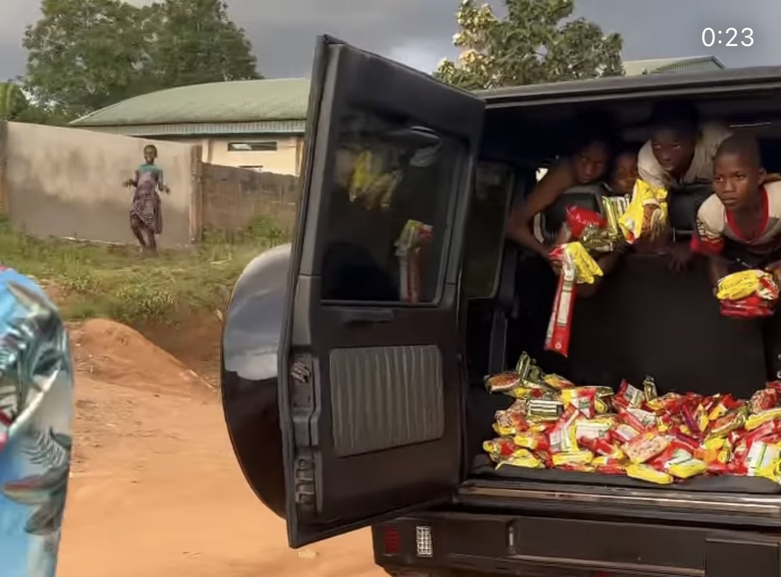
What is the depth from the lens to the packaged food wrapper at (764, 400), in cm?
448.4
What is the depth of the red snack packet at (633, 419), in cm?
453.1
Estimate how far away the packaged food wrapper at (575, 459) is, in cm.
434.0
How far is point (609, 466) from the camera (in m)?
4.246
